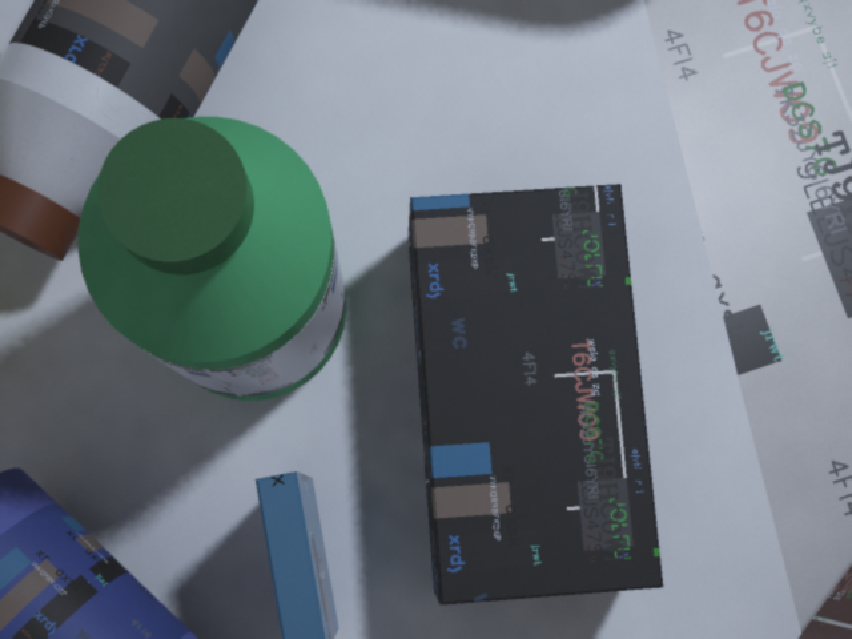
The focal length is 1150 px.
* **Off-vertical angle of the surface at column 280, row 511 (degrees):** 90°
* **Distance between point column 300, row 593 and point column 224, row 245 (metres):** 0.102 metres
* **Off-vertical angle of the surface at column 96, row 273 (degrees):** 32°
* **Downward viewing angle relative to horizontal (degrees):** 80°
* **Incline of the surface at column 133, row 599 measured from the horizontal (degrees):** 69°
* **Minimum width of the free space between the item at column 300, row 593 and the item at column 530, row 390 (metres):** 0.030 metres
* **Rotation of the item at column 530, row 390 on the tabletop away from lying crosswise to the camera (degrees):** 86°
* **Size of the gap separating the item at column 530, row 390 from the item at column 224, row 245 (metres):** 0.021 metres
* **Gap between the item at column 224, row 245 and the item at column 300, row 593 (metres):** 0.027 metres
